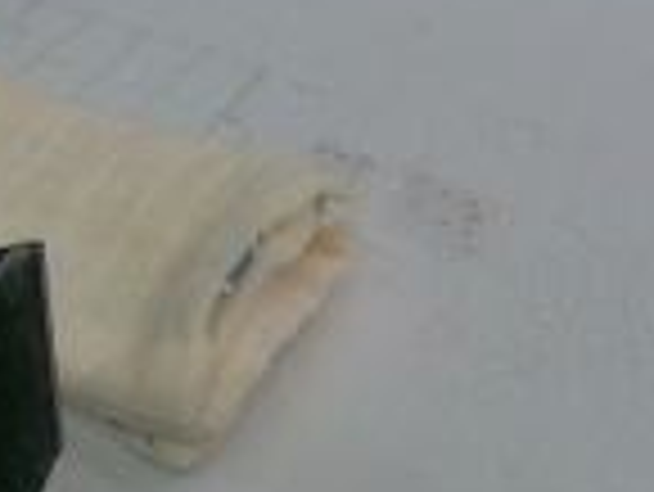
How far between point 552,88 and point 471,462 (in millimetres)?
125

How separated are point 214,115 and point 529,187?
0.273 feet

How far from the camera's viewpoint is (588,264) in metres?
0.221

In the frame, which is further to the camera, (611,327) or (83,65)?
(83,65)

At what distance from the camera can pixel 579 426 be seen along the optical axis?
0.189 metres

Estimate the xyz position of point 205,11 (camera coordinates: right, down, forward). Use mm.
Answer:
(-36, -70, 293)

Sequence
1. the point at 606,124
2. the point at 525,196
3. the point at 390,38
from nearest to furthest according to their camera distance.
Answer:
the point at 525,196, the point at 606,124, the point at 390,38

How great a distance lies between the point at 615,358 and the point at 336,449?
2.44 inches

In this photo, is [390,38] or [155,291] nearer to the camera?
[155,291]

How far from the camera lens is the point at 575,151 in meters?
0.249

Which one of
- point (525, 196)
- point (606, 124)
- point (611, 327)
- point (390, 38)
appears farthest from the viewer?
point (390, 38)

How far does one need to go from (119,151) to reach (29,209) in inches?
0.96

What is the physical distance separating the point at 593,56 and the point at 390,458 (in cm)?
14.9

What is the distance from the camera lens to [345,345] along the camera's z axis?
0.665 feet

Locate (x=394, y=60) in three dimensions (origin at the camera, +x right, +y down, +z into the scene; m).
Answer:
(0.019, -0.052, 0.277)

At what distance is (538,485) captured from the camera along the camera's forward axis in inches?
7.08

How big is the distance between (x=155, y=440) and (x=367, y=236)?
72mm

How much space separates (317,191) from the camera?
7.91 inches

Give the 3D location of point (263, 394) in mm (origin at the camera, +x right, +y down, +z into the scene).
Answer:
(-12, 29, 193)

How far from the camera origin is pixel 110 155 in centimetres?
21.7

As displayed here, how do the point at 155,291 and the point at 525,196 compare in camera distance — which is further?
the point at 525,196

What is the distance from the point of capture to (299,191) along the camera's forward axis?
0.199 meters

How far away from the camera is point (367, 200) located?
0.235 metres
